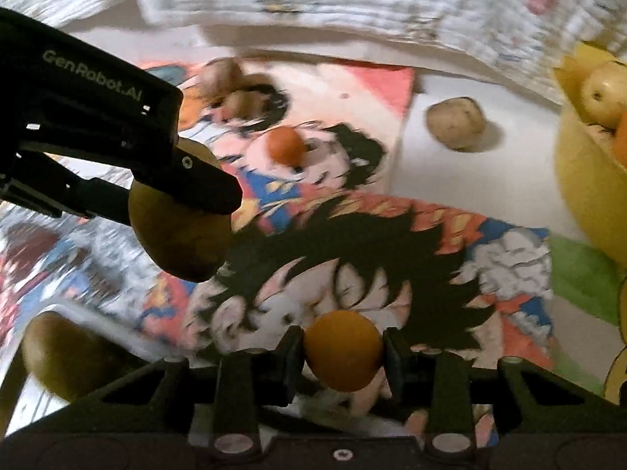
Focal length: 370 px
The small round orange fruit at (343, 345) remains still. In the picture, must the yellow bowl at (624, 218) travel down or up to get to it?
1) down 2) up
1)
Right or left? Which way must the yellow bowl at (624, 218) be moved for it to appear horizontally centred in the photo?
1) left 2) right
1)
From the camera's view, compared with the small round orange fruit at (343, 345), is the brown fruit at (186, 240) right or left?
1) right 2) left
2)
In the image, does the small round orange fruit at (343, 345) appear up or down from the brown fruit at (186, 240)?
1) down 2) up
1)
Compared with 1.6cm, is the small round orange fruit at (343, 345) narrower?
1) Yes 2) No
2)
